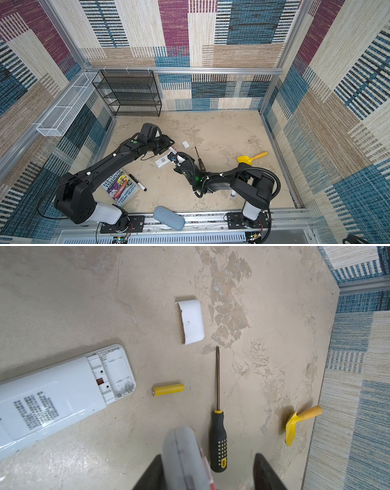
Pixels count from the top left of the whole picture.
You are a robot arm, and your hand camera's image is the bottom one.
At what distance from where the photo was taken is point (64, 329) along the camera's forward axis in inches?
7.23

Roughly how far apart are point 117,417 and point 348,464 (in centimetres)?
69.8

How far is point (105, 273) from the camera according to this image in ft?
0.638

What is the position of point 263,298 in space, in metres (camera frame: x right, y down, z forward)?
(0.137, -0.129, 0.352)

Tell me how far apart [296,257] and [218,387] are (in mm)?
358

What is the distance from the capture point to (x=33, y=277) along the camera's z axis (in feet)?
0.542

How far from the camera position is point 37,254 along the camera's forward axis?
0.537 ft

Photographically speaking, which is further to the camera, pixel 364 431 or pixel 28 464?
pixel 364 431

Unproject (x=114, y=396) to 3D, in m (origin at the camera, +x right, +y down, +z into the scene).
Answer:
(-0.085, 0.028, 0.206)

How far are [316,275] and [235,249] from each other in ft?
1.120

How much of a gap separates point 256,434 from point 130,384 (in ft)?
0.990

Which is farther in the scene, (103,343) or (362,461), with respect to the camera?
(362,461)

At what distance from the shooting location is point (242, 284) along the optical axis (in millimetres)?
311

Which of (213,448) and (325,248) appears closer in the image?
(213,448)

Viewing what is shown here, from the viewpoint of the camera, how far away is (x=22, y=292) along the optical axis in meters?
0.163

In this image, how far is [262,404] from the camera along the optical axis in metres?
0.400

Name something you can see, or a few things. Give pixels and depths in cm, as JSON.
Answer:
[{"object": "black-and-yellow screwdriver", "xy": [218, 427], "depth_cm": 30.2}, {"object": "white battery cover", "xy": [190, 321], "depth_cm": 24.7}]

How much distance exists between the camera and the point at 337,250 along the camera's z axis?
493 mm
